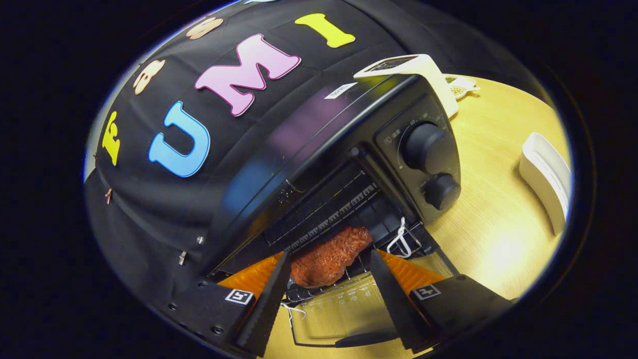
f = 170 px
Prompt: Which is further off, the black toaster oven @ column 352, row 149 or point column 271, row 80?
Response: point column 271, row 80

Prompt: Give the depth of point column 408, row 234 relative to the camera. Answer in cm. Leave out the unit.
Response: 15.8

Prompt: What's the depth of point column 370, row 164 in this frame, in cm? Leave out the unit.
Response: 9.7

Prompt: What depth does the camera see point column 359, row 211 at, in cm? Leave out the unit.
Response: 24.8

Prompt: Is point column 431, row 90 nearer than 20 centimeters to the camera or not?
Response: yes

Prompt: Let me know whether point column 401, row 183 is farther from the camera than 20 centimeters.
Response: no

